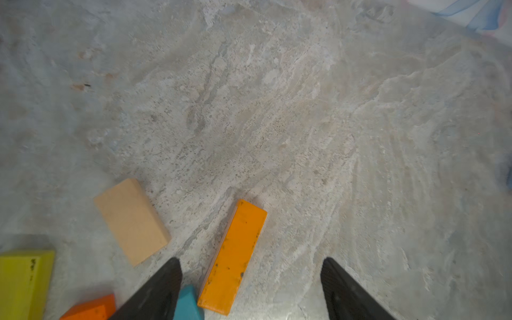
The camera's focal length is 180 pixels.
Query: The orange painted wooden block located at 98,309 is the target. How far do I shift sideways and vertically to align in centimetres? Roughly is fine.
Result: left: 11 and down: 6
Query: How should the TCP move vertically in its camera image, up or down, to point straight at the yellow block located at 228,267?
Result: down
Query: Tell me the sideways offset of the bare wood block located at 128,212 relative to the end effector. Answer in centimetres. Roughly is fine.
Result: left: 10
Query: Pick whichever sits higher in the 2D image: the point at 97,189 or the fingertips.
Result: The point at 97,189
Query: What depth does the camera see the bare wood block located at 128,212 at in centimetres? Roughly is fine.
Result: 14
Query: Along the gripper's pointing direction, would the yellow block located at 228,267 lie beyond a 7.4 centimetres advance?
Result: No
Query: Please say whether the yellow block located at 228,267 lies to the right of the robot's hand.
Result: No
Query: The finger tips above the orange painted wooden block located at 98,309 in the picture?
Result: Yes
